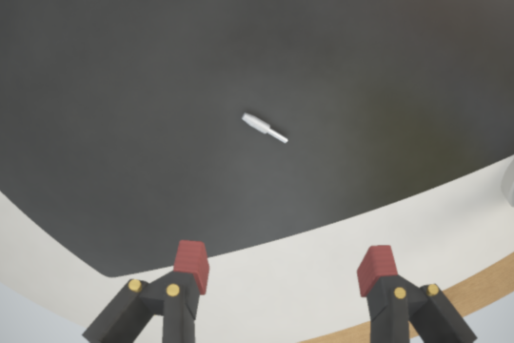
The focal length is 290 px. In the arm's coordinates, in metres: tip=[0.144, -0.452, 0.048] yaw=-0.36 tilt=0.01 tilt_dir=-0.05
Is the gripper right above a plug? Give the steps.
Plug: at (262, 127)
Where the gripper would land: (279, 115)
Gap right in the image: about -0.013 m
Gap up in the image: about -0.006 m
Image right, in the arm's axes = (cos(yaw), sin(yaw)) = (cos(-0.36), sin(-0.36)) = (0.936, -0.352)
Image up, in the arm's axes = (-sin(yaw), cos(yaw)) = (0.352, 0.936)
Move = gap right * image right + gap up * image up = -0.013 * (0.936, -0.352) + (-0.006) * (0.352, 0.936) = (-0.014, -0.001) m
Target = tip + move = (0.144, -0.452) + (-0.014, -0.001) = (0.130, -0.453) m
Distance to move = sqrt((-0.014)^2 + (-0.001)^2) = 0.014 m
Lined up (within 0.02 m)? 0.014 < 0.02, so yes
